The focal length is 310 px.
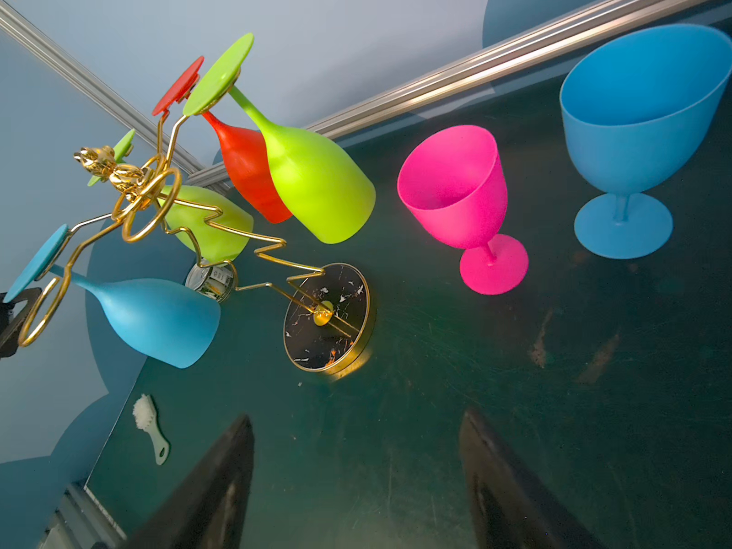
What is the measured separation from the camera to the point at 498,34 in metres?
0.419

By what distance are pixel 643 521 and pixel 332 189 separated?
32.6cm

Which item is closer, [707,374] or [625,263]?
[707,374]

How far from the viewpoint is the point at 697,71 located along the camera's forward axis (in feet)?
0.666

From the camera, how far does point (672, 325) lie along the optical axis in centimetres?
27.1

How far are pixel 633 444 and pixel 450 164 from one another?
9.96 inches

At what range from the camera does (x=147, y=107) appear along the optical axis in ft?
2.265

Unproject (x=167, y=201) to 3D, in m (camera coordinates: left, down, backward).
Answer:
(0.152, -0.052, -0.225)

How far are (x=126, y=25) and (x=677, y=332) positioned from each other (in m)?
0.872

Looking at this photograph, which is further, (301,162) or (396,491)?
(396,491)

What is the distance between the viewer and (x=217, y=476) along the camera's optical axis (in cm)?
7.3

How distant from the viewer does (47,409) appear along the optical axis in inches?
24.45

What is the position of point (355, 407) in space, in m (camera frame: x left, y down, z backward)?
(0.014, 0.149, -0.388)

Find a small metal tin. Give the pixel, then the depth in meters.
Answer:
(213,282), 0.619 meters

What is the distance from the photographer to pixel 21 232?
578 millimetres

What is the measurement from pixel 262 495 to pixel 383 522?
0.570 ft

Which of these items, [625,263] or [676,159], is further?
[625,263]

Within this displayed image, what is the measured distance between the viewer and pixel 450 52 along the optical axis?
0.452 meters
